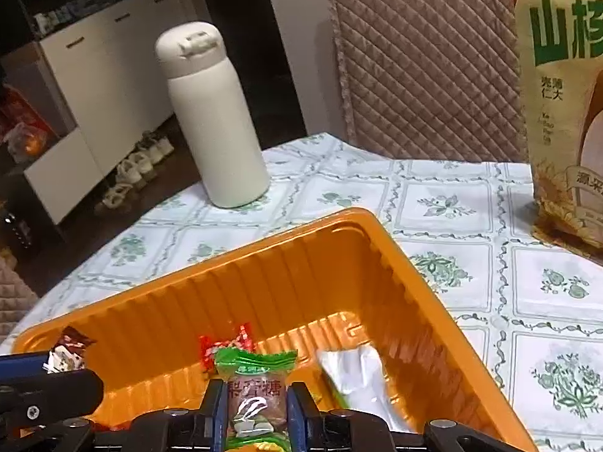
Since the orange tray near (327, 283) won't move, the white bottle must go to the right in the image to meet it.
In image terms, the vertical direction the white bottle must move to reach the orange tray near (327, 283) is down.
